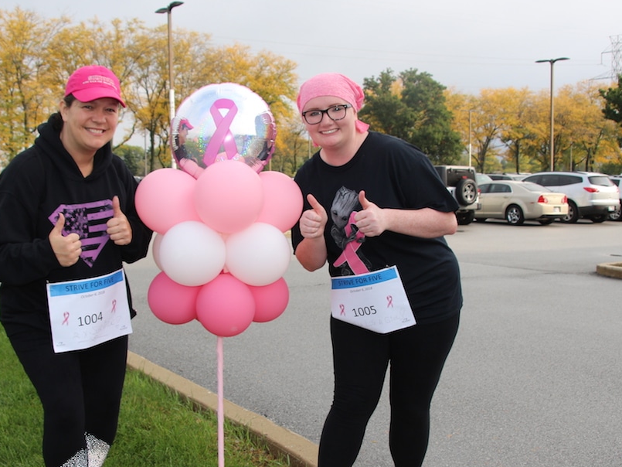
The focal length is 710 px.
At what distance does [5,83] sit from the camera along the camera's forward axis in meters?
42.2

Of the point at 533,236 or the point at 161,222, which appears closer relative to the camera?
the point at 161,222

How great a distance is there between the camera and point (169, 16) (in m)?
26.7

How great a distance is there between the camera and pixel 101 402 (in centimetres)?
277

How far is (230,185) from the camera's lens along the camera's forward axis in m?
2.46

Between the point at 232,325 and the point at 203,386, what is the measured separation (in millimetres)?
2611

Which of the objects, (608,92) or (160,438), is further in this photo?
(608,92)

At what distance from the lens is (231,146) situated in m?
2.70

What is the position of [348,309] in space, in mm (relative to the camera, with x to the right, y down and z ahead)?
(137, 282, 2612)

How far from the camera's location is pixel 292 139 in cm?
6419

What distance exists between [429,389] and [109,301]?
1261 mm

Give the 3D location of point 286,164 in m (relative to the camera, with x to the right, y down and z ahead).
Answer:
(-2.52, -7.00, 72.37)

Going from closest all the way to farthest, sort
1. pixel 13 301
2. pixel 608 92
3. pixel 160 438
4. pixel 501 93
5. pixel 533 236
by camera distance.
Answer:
1. pixel 13 301
2. pixel 160 438
3. pixel 533 236
4. pixel 608 92
5. pixel 501 93

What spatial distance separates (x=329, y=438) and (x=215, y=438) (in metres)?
1.16

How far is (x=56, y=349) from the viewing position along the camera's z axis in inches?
94.9

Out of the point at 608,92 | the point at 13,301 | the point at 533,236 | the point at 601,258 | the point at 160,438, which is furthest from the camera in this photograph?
the point at 608,92

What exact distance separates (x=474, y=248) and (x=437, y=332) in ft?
40.9

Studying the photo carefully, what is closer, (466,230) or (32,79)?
(466,230)

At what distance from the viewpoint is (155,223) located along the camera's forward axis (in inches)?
102

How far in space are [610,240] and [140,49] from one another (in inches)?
1268

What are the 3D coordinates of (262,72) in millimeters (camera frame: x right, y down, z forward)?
(-3173, -10451, 46625)

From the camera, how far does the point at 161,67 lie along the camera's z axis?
42.9 metres

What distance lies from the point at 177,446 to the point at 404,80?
58929 mm
